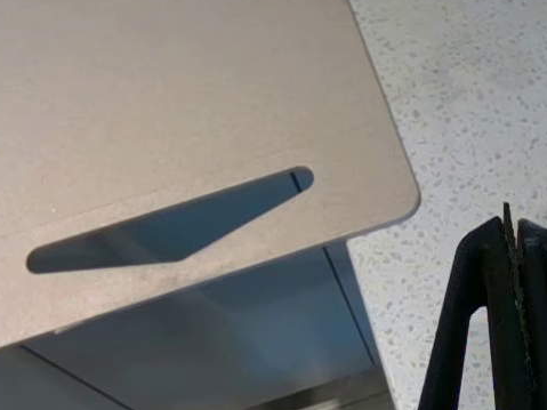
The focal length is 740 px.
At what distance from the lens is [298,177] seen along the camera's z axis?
415 mm

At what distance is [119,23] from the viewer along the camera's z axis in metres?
0.495

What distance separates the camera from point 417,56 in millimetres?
435

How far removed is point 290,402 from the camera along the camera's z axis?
121.6 centimetres

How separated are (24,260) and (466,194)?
9.24 inches

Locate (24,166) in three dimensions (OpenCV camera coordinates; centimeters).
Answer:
(-13.5, -2.0, 45.6)

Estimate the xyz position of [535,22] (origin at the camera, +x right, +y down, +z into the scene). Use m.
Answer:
(0.153, -0.109, 0.427)

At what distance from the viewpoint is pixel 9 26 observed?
0.513m

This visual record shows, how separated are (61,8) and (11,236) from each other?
15.9 cm

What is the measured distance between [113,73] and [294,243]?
16.4 cm

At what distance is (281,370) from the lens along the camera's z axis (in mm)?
1023

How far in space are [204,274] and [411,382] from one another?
0.123 meters

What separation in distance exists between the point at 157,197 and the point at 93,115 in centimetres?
7.2

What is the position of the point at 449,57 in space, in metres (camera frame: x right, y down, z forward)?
(0.101, -0.086, 0.428)

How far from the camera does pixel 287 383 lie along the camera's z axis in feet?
3.520

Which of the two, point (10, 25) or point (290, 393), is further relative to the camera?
point (290, 393)

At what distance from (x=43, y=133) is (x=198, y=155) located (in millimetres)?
94

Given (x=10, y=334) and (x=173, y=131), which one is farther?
(x=173, y=131)

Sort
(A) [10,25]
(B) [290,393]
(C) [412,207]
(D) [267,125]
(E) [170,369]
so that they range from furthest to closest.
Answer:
(B) [290,393]
(E) [170,369]
(A) [10,25]
(D) [267,125]
(C) [412,207]

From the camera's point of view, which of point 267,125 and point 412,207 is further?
point 267,125

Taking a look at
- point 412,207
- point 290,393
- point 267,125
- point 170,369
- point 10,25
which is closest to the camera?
point 412,207

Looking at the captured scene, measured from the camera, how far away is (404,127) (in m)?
0.413

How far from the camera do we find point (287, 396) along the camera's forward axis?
122.2 cm
